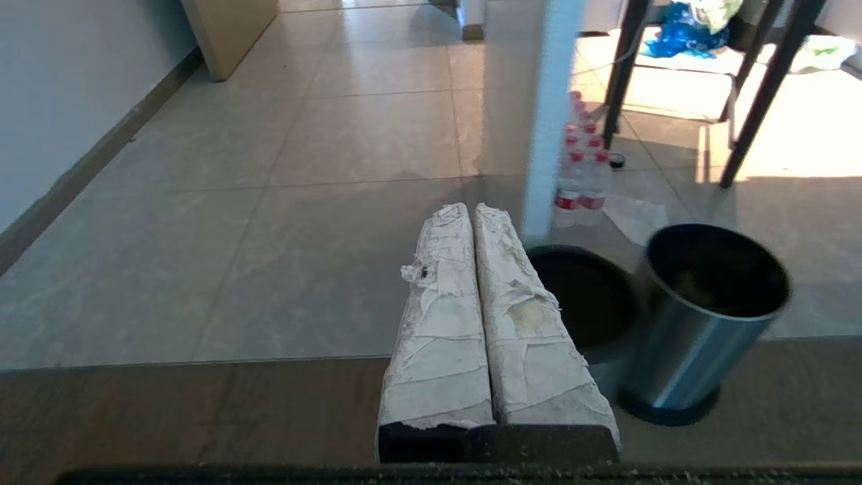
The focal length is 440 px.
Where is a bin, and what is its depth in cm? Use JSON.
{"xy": [710, 280], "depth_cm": 74.9}
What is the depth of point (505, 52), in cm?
77.3
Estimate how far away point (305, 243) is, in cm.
115.5
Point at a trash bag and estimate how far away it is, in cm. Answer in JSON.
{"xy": [683, 38], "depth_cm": 196.1}
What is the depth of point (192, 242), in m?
1.18
